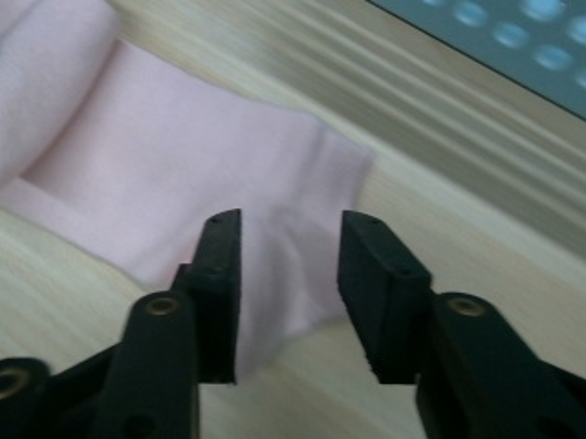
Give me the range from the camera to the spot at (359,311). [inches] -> 3.5 in.
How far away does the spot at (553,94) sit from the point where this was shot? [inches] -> 6.0 in.
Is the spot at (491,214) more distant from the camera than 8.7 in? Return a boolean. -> False
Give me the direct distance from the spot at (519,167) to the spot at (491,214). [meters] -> 0.021 m.
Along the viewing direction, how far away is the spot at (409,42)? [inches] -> 6.3 in.
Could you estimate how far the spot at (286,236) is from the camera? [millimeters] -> 151 mm.
